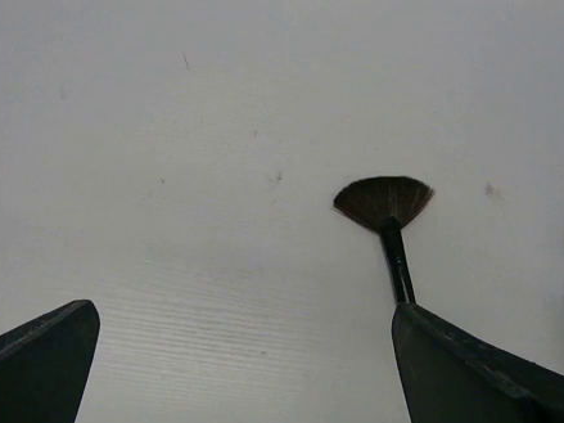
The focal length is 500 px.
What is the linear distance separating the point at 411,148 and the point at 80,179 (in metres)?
0.281

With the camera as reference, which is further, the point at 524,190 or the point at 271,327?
the point at 524,190

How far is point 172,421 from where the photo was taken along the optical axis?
33.7 centimetres

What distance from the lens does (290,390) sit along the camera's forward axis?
359mm

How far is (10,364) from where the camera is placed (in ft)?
0.315

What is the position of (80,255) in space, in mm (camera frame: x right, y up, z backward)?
(-151, -33, -368)

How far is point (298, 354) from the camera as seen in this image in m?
0.370

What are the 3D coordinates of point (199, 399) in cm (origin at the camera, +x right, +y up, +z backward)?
(-5.9, -13.3, -34.6)

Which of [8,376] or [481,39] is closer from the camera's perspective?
[8,376]

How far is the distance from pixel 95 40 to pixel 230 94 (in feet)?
0.410

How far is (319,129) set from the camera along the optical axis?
444mm

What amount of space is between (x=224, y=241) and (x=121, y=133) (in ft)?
0.405

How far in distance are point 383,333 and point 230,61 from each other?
10.54 inches

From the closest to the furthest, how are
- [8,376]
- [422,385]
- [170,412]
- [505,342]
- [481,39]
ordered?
[8,376] < [422,385] < [170,412] < [505,342] < [481,39]

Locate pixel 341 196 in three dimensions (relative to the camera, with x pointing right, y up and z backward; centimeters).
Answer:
(4.9, 1.2, -42.0)

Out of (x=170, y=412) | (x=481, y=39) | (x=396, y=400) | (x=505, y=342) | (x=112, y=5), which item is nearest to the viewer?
(x=170, y=412)

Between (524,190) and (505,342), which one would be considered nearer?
(505,342)

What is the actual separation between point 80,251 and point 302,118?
8.46 inches

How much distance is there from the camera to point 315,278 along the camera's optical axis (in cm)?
39.4

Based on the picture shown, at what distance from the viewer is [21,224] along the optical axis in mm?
369

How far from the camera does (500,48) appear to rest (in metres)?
0.516

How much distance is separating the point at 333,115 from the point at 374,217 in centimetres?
10.2

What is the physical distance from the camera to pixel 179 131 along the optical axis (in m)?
0.420
